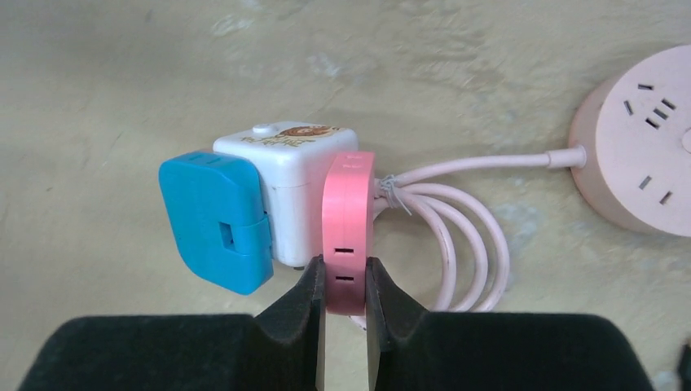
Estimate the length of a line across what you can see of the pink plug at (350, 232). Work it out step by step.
Actual size ≈ 1.8 cm
Opposite edges: (322, 231), (371, 234)
Apparent size = √((371 − 322)² + (234 − 231)²) = 49 px
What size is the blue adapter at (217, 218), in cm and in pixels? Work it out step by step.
Actual size ≈ 6.7 cm
Opposite edges: (203, 151), (232, 290)
Apparent size = √((232 − 203)² + (290 − 151)²) = 142 px
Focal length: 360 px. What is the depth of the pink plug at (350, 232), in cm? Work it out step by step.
Distance from the camera = focal length × actual size / apparent size = 360 × 1.8 / 49 = 13.2 cm
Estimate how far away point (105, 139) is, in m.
0.260
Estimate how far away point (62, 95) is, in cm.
26.6
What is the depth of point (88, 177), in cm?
26.2
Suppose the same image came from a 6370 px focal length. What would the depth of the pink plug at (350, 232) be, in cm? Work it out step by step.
Distance from the camera = focal length × actual size / apparent size = 6370 × 1.8 / 49 = 234.0 cm
